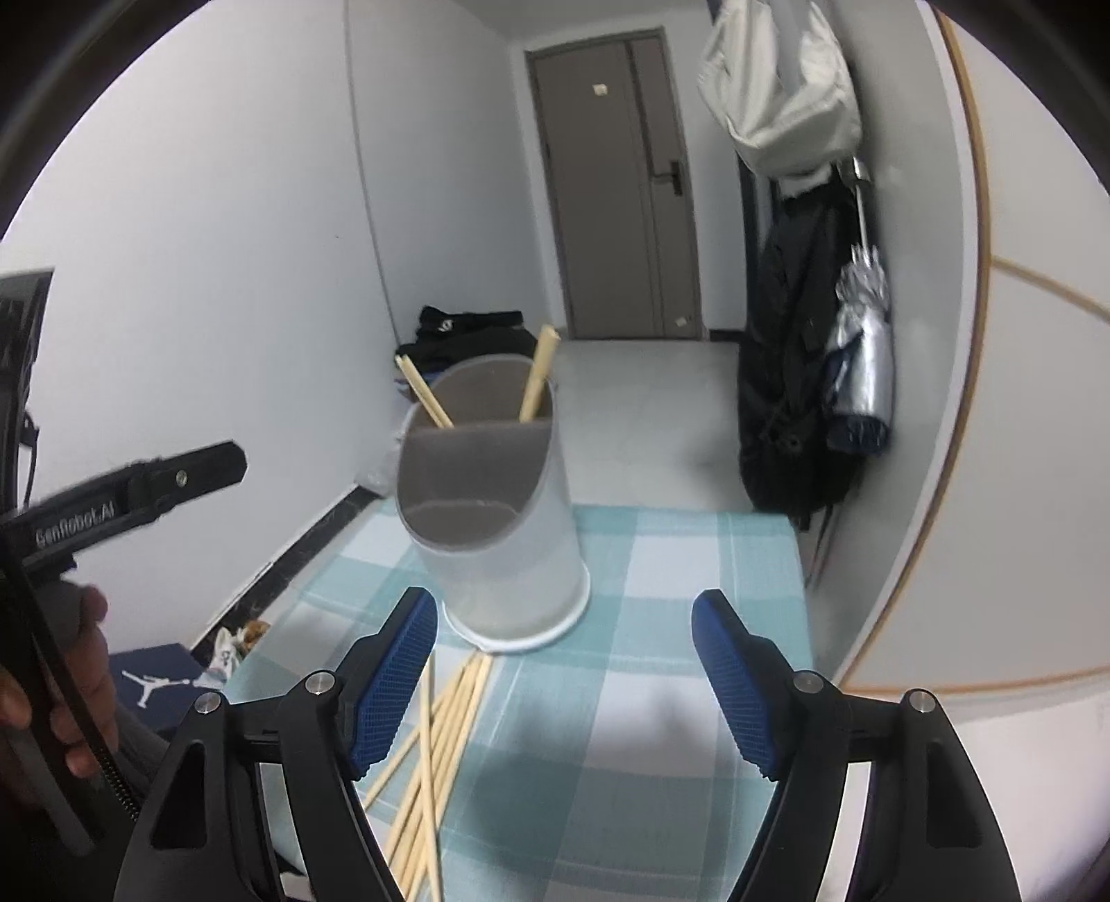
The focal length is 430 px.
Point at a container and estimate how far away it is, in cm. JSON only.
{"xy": [510, 574], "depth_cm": 24.8}
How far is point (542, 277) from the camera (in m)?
2.413
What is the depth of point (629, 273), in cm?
232.8
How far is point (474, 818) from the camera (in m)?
0.182
